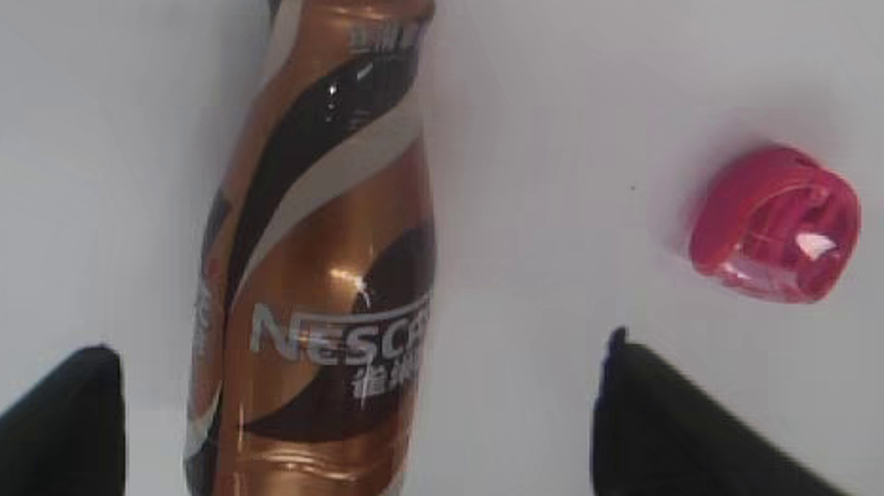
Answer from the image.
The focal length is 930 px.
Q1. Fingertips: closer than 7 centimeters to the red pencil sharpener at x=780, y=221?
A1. nope

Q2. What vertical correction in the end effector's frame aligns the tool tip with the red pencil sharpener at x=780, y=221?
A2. 2.8 centimeters down

